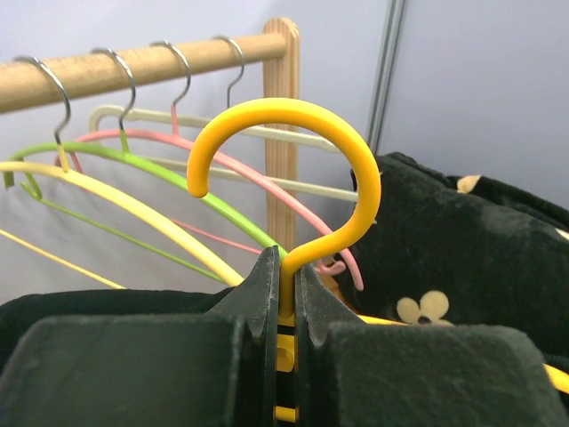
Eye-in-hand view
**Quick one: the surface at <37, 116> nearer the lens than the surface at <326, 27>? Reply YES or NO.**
YES

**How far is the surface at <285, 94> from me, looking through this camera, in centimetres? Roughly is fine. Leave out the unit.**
43

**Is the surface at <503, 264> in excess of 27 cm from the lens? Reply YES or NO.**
YES

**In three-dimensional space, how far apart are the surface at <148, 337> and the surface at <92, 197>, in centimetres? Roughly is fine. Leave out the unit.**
54

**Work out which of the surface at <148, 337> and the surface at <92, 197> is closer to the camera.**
surface at <148, 337>

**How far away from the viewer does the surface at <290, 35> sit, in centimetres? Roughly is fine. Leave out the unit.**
39

